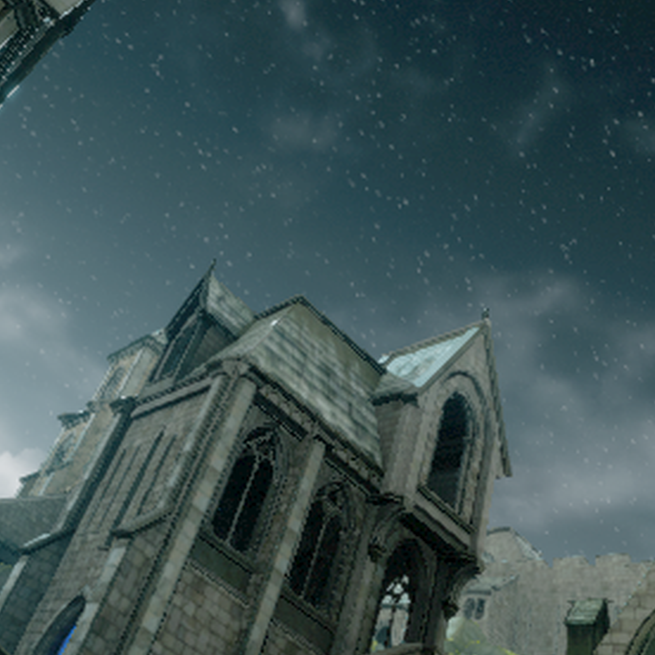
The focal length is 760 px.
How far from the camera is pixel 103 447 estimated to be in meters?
27.6

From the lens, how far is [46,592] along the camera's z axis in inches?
960

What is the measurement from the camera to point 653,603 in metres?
28.6

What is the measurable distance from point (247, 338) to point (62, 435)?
81.4ft

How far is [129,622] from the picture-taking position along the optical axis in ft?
62.5

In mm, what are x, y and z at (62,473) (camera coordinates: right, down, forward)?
(-15694, 8528, 43115)

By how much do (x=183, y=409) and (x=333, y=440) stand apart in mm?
5128

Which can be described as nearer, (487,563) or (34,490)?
(34,490)

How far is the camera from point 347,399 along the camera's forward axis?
1139 inches

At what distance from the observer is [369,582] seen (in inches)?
1004

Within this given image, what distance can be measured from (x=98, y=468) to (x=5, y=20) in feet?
54.1

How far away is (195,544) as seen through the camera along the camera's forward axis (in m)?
21.8

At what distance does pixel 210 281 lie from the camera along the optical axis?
102 feet

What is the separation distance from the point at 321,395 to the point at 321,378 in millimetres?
1001

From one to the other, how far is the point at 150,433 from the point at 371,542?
824 centimetres

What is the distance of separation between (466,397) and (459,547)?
5730 mm

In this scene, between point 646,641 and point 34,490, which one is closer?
point 646,641

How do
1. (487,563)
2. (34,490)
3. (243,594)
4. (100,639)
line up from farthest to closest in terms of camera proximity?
(487,563)
(34,490)
(243,594)
(100,639)

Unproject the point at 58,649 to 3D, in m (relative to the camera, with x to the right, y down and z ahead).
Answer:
(-8.33, 9.77, 22.77)

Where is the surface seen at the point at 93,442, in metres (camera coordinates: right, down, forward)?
(-14.37, 6.94, 44.77)

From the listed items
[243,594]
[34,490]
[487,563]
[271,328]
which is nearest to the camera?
[243,594]

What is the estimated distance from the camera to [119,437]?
28.0m

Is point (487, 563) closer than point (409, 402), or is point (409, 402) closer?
point (409, 402)
